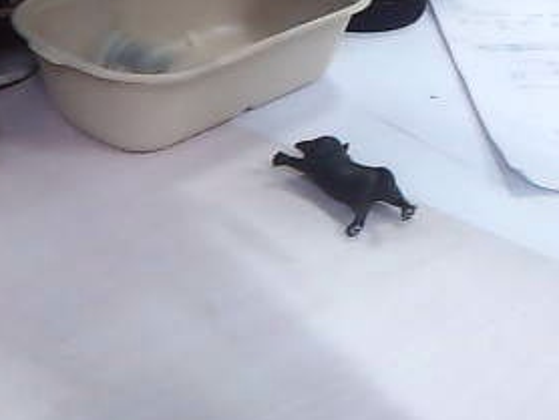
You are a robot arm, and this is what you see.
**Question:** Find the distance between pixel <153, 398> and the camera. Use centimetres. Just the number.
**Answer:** 29.8

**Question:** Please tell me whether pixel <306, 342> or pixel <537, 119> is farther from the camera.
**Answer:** pixel <537, 119>

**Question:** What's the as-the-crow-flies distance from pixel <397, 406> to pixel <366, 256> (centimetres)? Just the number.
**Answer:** 7.9

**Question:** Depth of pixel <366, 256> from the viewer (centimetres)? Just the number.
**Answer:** 37.3

